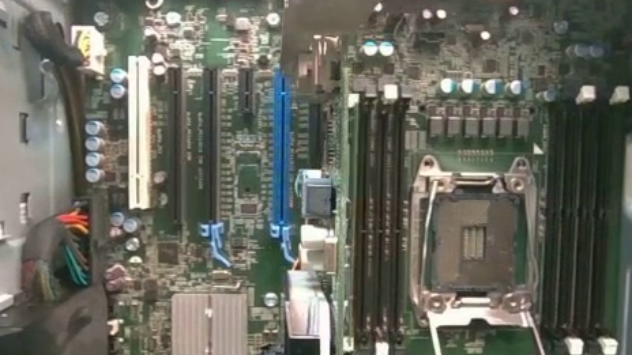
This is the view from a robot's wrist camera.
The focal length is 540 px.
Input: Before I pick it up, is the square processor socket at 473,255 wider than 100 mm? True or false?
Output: false
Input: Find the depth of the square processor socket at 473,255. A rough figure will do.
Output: I'd estimate 321 mm.
